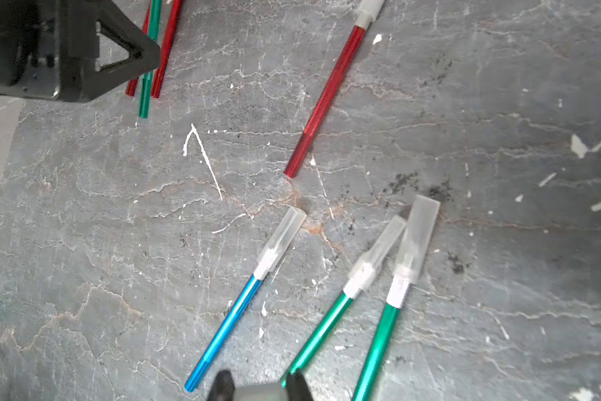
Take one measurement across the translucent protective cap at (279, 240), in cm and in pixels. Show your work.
True size ≈ 4.9 cm
Opposite edges: (257, 277), (298, 209)
Size in the image = √((298 - 257)² + (277 - 209)²) = 79 px
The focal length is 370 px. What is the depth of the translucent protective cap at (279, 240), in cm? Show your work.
Depth = focal length · true size / size in the image = 370 · 4.9 / 79 = 22.9 cm
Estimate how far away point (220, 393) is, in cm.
8.3
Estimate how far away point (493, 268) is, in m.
0.171
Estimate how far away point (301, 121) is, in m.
0.244
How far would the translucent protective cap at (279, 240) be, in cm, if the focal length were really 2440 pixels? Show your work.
Depth = focal length · true size / size in the image = 2440 · 4.9 / 79 = 151.3 cm
